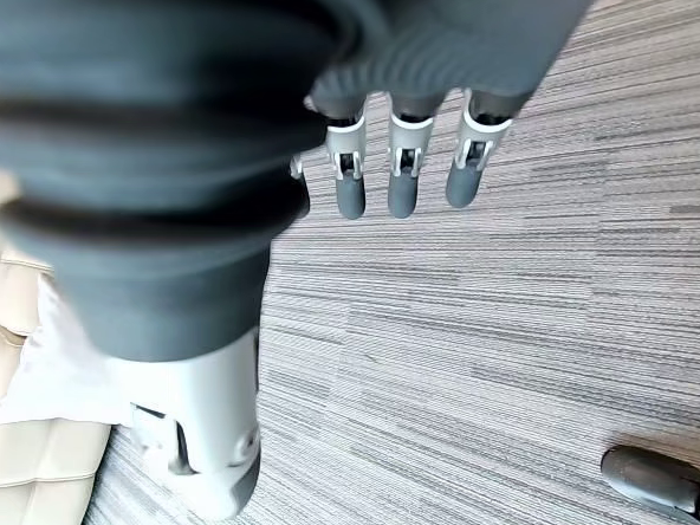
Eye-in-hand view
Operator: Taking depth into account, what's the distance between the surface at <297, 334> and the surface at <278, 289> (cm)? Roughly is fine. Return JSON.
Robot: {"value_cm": 16}
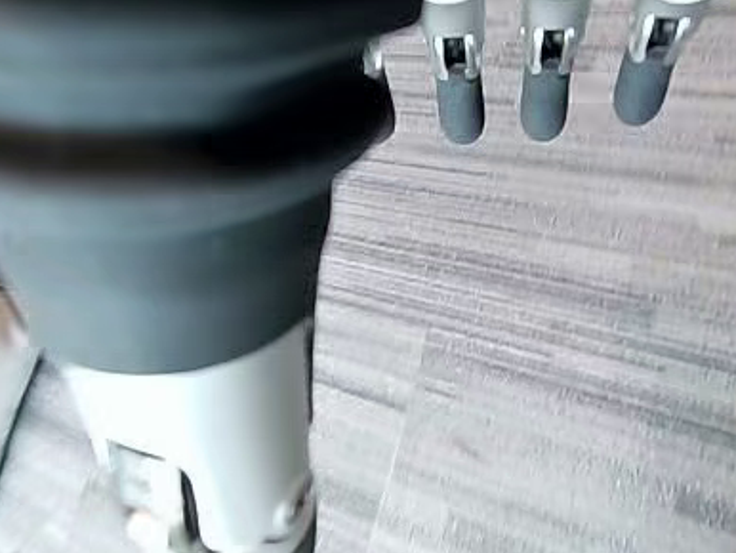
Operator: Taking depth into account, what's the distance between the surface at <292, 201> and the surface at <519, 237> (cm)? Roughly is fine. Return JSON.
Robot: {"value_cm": 66}
